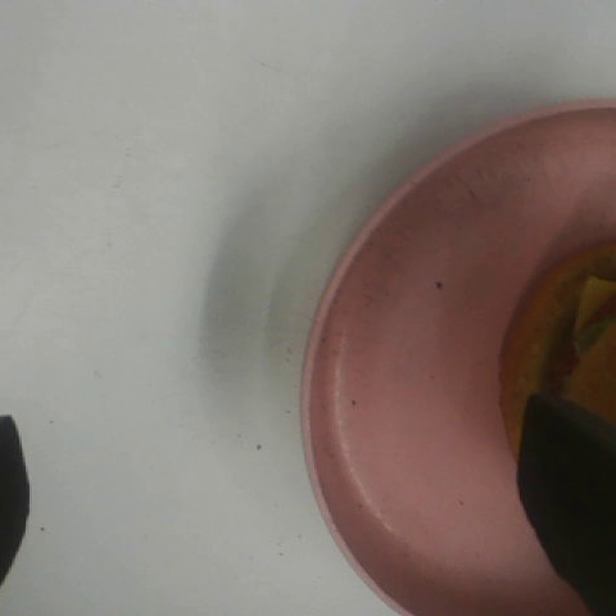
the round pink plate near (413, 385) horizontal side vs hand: Right
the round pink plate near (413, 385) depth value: 10.0 inches
